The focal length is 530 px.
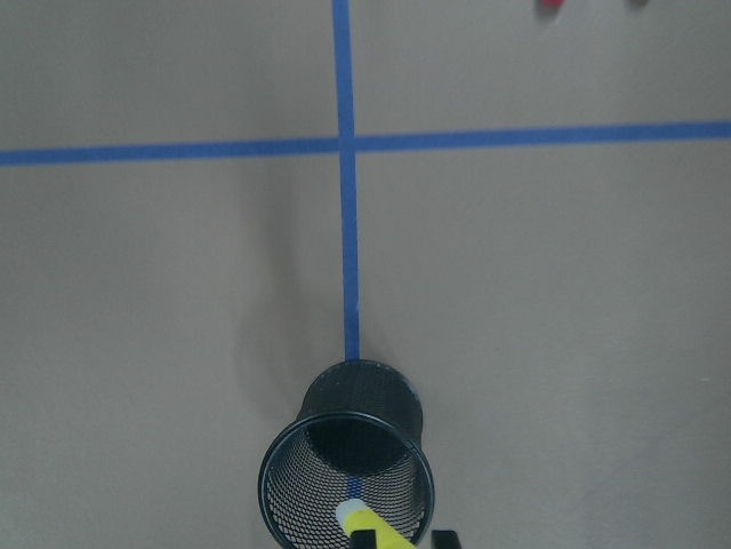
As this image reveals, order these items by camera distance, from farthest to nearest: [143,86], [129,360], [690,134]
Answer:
[129,360] → [143,86] → [690,134]

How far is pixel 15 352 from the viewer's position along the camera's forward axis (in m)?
0.376

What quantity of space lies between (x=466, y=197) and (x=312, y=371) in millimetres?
154

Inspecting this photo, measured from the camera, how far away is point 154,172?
34.9 centimetres

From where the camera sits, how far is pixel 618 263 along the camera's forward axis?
1.097 feet

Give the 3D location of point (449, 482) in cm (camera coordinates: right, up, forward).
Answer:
(5.8, -14.1, 36.4)

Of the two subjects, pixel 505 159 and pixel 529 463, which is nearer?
pixel 505 159

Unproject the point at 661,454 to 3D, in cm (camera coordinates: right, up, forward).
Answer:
(19.6, -11.8, 35.0)

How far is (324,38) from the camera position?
1.077 ft

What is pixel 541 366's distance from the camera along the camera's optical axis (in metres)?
0.347

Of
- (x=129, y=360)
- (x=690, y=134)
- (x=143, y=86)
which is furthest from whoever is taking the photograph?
(x=129, y=360)

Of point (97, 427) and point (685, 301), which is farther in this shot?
point (97, 427)

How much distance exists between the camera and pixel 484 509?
36.5cm

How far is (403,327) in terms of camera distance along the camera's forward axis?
1.152 ft

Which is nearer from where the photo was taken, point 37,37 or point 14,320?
point 37,37

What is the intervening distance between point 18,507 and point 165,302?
0.201m

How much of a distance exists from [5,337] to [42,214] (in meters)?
0.094

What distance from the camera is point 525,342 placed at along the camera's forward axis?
0.346m

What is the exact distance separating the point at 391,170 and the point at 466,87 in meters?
0.068

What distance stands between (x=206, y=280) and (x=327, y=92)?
14.7 centimetres

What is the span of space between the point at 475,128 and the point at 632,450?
234 millimetres

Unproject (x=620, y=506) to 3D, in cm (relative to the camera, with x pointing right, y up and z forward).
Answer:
(17.2, -15.5, 35.7)

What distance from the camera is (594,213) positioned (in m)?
0.331
